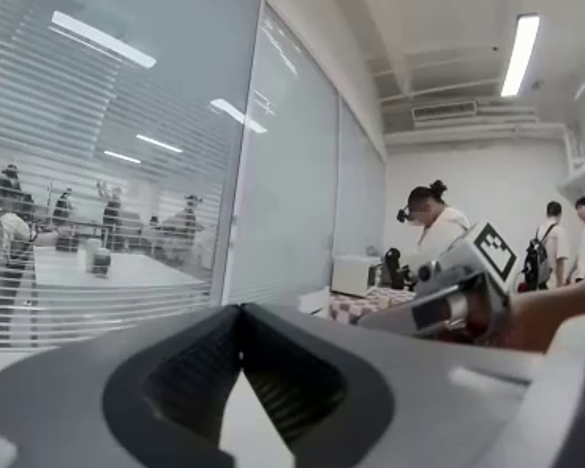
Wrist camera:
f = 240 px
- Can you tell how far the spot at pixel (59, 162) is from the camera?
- 13.7 inches
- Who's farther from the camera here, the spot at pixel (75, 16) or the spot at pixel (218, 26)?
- the spot at pixel (218, 26)
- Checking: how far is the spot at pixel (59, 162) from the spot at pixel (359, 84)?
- 98.9 inches
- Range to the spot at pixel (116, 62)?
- 15.7 inches
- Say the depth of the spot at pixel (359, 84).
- 83.2 inches
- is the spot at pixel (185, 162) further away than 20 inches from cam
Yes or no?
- yes
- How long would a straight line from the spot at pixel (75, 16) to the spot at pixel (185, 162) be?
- 20.4 inches
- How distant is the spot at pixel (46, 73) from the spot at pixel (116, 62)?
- 7.4 inches
